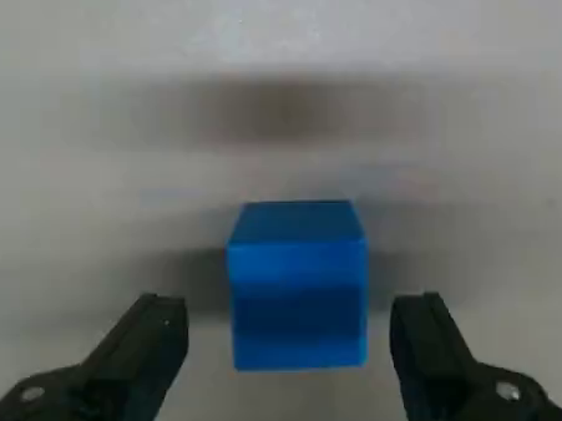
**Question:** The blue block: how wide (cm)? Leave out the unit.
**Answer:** 4.7

